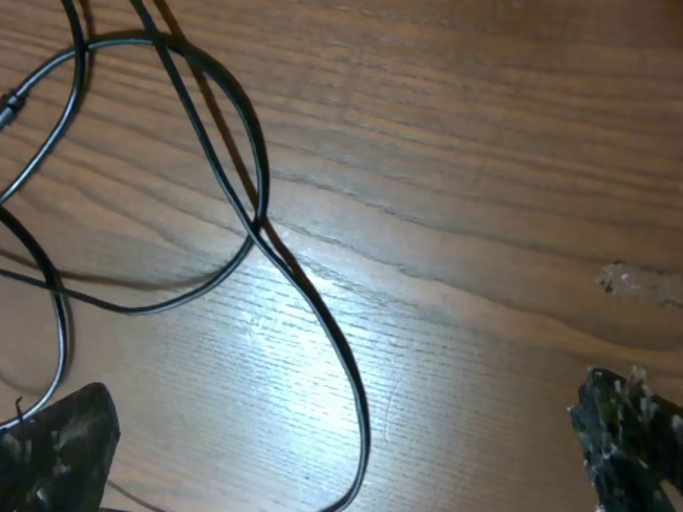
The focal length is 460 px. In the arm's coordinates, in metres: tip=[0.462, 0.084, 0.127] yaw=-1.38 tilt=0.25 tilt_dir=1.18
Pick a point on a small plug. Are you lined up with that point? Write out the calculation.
Small plug: pixel (3, 113)
Where the gripper would land: (393, 247)
Gap right in the image ≈ -0.206 m
Gap up in the image ≈ 0.062 m
Image right, in the arm's axes = (cos(yaw), sin(yaw)) = (cos(-1.38), sin(-1.38)) = (0.190, -0.982)
Image up, in the arm's axes = (-sin(yaw), cos(yaw)) = (0.982, 0.190)
Move = gap right × image right + gap up × image up = -0.206 × (0.190, -0.982) + 0.062 × (0.982, 0.190) = (0.022, 0.214) m
Target = tip + move = (0.462, 0.084) + (0.022, 0.214) = (0.484, 0.298) m
Length of the move = √(0.022² + 0.214²) = 0.215 m
Lined up (within 0.02 m)? 0.215 ≥ 0.02, so no
